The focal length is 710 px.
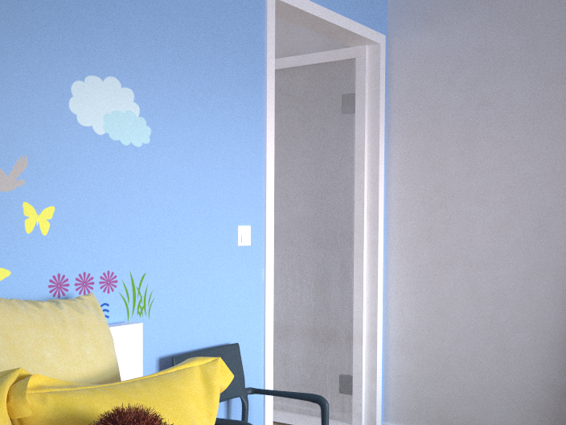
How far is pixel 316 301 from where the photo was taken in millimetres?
3920

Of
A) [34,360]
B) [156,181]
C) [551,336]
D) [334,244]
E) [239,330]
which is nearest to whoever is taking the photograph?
[34,360]

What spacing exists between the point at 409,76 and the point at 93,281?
2190 millimetres

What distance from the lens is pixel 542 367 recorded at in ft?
11.0

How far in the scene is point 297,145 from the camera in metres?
4.01

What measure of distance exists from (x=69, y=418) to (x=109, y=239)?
96 centimetres

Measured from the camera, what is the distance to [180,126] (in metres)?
2.56

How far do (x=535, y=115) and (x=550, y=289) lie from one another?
0.81m

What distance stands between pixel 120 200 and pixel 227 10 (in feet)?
3.04

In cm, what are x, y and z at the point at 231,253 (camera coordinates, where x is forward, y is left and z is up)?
(278, 20, -16)

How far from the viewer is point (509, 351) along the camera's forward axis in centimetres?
343

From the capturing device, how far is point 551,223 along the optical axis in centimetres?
334

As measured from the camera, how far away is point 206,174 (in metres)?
2.67

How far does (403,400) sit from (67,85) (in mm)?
2458

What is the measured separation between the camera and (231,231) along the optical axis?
279 cm

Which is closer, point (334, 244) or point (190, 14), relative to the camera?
point (190, 14)

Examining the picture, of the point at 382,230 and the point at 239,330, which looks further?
the point at 382,230

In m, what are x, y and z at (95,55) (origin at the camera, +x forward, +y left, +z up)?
(2.25, 0.59, 0.49)

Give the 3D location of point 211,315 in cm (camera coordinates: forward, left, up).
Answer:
(269, 27, -39)

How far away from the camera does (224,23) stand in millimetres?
2770

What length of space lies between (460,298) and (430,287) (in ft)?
0.54

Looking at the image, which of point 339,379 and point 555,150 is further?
point 339,379

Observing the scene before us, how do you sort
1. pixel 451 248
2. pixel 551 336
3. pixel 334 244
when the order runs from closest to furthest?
1. pixel 551 336
2. pixel 451 248
3. pixel 334 244
